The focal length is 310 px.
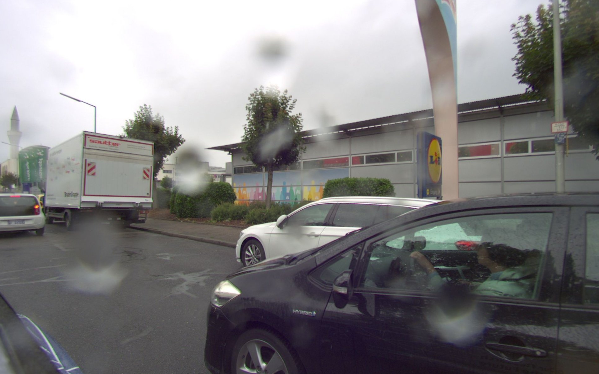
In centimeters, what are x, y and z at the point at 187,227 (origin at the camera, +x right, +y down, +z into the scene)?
(-488, 173, 1360)

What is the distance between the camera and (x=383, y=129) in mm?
16914

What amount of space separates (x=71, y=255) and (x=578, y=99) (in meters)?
12.1

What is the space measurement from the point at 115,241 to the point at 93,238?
3.70ft

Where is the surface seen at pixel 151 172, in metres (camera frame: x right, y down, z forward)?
(-6.26, -0.62, 13.15)

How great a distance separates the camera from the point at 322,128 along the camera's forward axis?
695 inches

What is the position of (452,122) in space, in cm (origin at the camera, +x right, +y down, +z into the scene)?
(496, -205, 1026)

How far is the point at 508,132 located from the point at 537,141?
3.58 feet

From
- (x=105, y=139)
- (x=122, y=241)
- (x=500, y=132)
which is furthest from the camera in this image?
(x=500, y=132)

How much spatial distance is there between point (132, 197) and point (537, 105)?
16.6 m

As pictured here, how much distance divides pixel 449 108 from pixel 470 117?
4877 mm

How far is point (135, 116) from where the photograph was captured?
21.1m

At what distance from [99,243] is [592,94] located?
13151 millimetres

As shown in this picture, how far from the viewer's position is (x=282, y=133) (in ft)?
47.2

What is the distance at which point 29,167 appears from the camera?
1489 inches

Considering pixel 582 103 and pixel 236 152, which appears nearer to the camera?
pixel 582 103

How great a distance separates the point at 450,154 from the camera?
10.4m

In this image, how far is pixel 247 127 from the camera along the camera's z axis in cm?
1475

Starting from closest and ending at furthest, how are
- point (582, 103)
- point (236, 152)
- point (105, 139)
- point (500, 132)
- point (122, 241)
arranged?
point (582, 103) < point (122, 241) < point (105, 139) < point (500, 132) < point (236, 152)

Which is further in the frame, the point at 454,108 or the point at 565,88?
the point at 454,108

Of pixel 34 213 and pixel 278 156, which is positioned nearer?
pixel 34 213

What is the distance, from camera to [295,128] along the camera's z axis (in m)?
14.6

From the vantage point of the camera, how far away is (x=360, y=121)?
16.1 m
